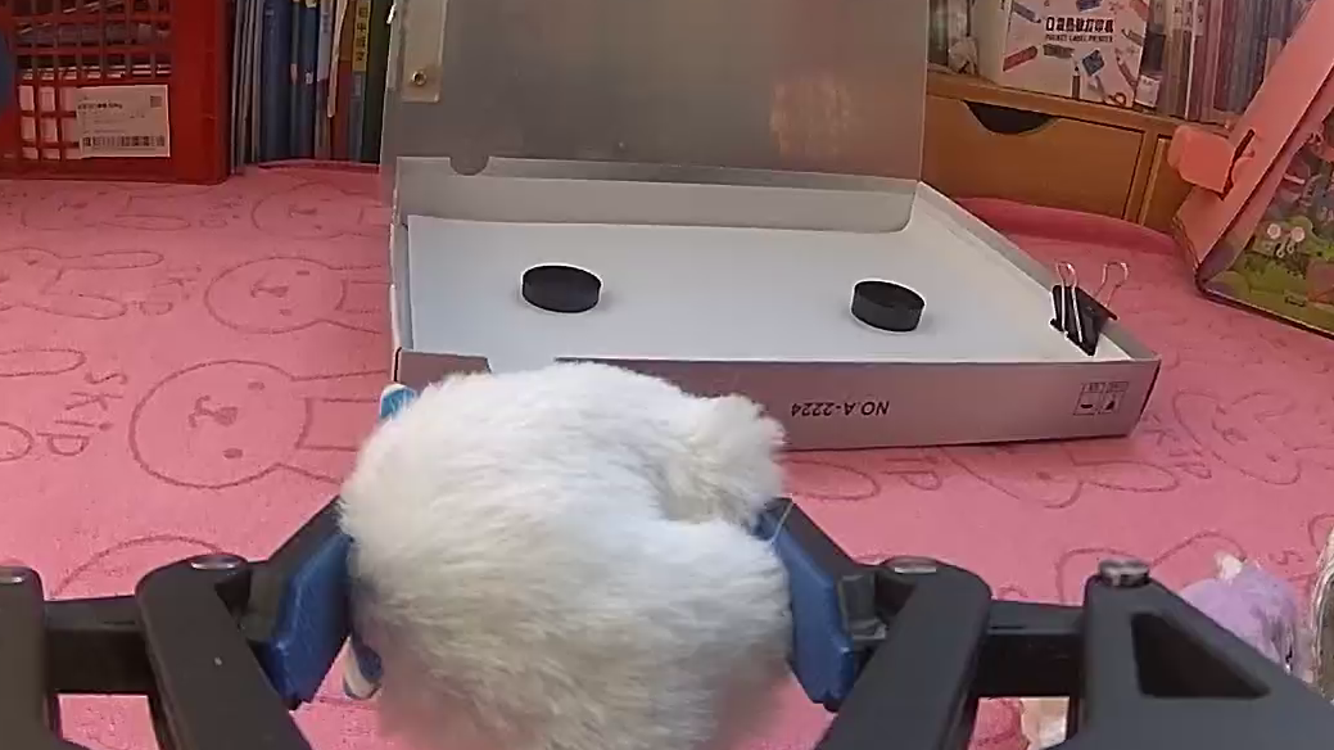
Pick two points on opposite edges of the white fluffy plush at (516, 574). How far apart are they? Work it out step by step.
Real size ≈ 5.7 cm
Edge pixels: (353, 581), (782, 565)
Size in pixels = √((782 - 353)² + (581 - 565)²) = 429 px
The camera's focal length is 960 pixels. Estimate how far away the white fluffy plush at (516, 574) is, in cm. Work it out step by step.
Distance = focal length × real size / size in pixels = 960 × 5.7 / 429 = 12.8 cm
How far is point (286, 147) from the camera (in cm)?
55.3
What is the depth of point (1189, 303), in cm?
50.4
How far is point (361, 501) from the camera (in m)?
0.13
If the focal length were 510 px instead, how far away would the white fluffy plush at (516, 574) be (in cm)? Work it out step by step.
Distance = focal length × real size / size in pixels = 510 × 5.7 / 429 = 6.8 cm
